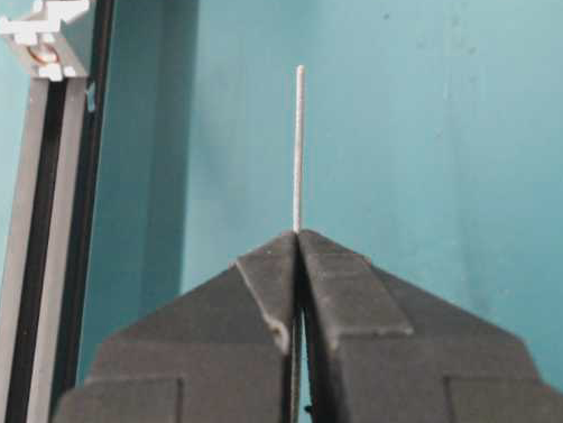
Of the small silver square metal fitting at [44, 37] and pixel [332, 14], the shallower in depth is the small silver square metal fitting at [44, 37].
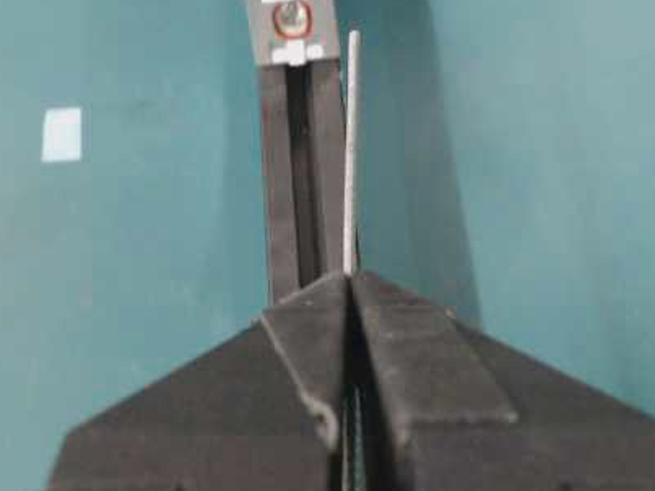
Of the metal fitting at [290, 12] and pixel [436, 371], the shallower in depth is pixel [436, 371].
